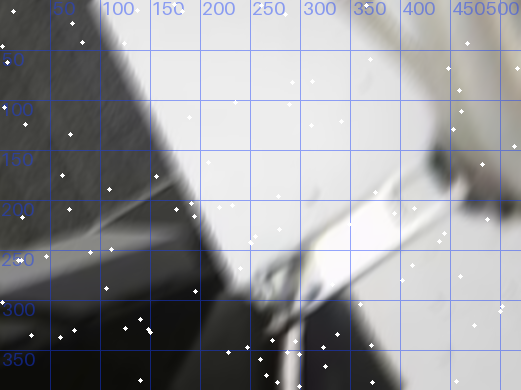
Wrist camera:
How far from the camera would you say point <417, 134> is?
approximately 25.4 cm
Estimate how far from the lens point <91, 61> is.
approximately 115.5 cm
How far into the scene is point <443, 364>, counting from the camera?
approximately 24.8 cm
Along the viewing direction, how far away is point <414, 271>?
approximately 25.2 cm
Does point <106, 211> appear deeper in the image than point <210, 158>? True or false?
true
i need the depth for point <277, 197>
approximately 26.8 cm
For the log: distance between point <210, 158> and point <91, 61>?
approximately 90.9 cm
